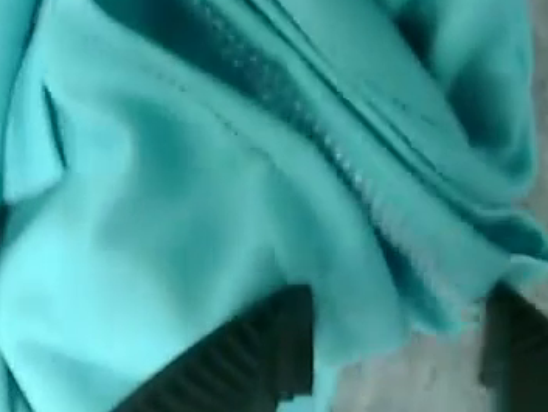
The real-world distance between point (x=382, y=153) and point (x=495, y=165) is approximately 2.3 cm.
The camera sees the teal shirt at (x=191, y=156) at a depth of 13.4 cm.
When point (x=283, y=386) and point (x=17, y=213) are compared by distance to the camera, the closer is point (x=283, y=386).
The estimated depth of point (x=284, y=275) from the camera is 13.4 cm.
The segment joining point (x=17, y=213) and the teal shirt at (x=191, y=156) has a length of 4.1 cm.
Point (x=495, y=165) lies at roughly 13.1 cm from the camera.
